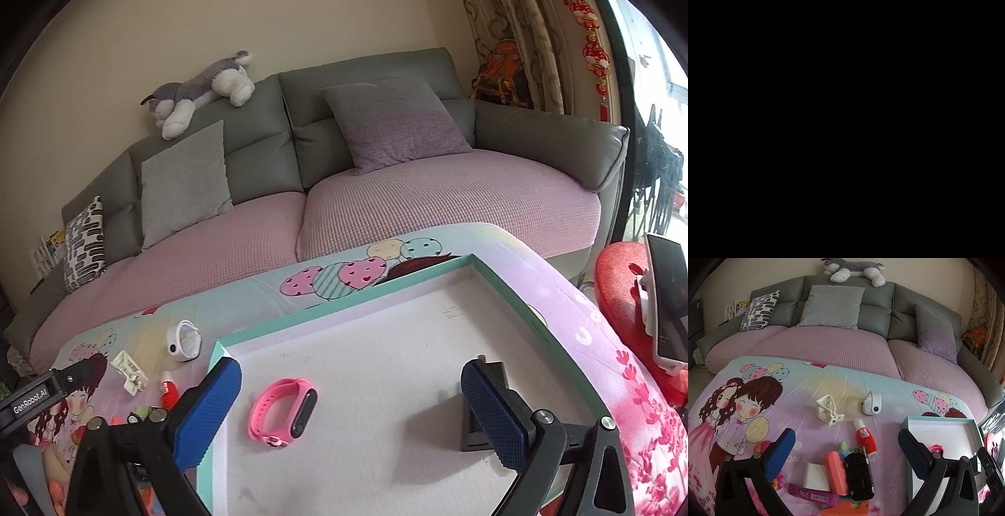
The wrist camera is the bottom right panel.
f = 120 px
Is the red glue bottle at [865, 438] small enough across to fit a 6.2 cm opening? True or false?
True

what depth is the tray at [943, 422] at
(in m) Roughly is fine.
I'd say 0.23 m.

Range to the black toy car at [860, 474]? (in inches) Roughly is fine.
Close to 5 in.

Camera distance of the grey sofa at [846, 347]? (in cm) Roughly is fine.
It's roughly 49 cm from the lens.

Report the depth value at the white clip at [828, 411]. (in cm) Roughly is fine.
About 20 cm from the camera.

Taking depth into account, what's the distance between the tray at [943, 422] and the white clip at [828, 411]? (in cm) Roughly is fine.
That's roughly 29 cm.

